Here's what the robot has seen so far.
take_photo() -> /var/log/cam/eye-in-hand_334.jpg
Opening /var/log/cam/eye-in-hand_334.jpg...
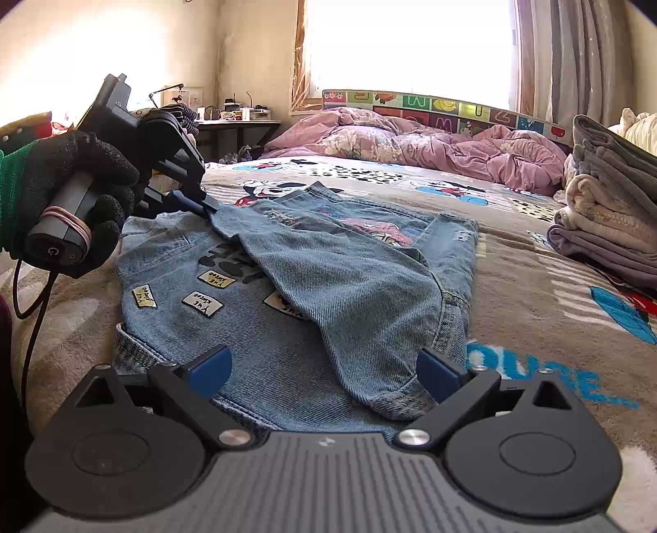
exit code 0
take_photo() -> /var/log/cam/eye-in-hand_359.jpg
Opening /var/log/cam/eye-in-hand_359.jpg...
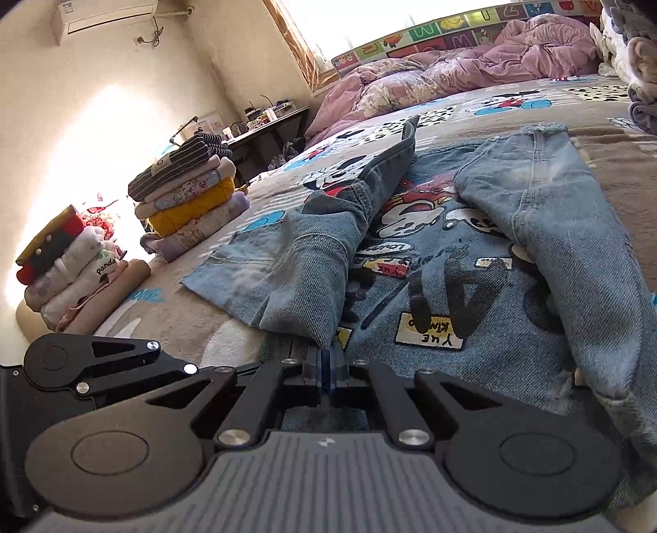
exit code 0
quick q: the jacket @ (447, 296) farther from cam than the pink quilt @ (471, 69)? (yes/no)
No.

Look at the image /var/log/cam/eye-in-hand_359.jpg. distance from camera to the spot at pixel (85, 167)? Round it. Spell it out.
Four feet.

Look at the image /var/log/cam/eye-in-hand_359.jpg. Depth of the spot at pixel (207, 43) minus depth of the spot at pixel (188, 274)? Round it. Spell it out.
Five feet.

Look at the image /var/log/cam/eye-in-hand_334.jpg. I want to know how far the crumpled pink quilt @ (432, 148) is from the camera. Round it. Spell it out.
Four feet.

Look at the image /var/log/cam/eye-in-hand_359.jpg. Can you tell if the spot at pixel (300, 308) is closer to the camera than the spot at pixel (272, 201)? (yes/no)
Yes.

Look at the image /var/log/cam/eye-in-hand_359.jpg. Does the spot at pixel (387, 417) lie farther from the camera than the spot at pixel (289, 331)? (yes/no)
No.

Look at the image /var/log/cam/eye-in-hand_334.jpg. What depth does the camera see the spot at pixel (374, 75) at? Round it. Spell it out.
Five feet.

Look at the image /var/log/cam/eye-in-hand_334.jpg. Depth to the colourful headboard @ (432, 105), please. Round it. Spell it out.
Five feet.

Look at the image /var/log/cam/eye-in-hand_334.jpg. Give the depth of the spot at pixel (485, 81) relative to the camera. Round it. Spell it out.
Four feet.

